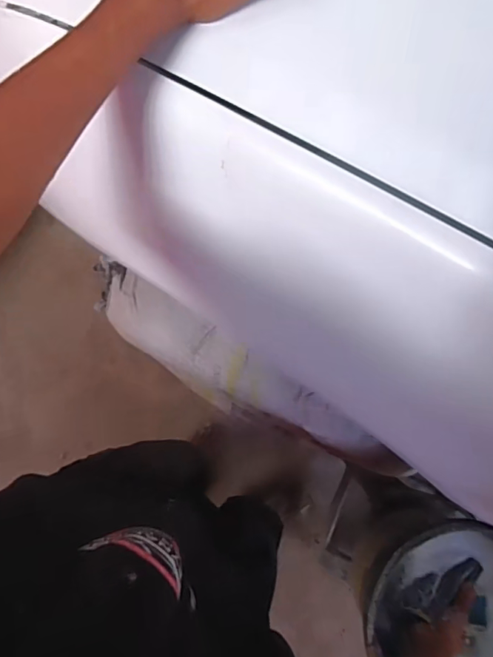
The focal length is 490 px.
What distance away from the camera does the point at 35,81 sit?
1.219 feet

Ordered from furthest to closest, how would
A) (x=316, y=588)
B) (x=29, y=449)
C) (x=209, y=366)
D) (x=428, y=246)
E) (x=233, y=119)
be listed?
(x=29, y=449)
(x=316, y=588)
(x=209, y=366)
(x=233, y=119)
(x=428, y=246)

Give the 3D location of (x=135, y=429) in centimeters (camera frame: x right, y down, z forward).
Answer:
(-35.4, 32.7, 161.5)

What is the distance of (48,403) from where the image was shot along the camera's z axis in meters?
1.603

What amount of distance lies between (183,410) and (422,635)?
3.356 feet

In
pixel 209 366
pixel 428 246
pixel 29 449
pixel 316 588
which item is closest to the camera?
pixel 428 246

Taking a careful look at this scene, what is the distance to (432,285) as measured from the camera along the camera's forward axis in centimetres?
36.7

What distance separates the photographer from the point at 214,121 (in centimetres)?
39.9

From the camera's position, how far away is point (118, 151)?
0.485 metres

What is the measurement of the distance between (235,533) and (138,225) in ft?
1.553

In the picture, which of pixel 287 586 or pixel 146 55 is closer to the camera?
pixel 146 55

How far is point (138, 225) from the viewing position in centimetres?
53.3

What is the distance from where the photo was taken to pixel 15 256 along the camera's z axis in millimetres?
1537

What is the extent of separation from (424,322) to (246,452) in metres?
1.179

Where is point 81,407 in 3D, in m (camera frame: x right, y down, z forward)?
(-0.522, 0.252, 1.608)

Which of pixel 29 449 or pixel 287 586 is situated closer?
pixel 287 586

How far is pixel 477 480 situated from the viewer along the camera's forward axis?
0.519m

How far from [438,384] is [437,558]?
53.5cm

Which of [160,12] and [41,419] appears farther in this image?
[41,419]

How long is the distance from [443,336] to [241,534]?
507 mm

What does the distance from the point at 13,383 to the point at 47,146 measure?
4.426 ft

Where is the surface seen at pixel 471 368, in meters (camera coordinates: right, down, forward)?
(0.184, 0.032, 0.385)

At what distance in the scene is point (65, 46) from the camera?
37.4cm
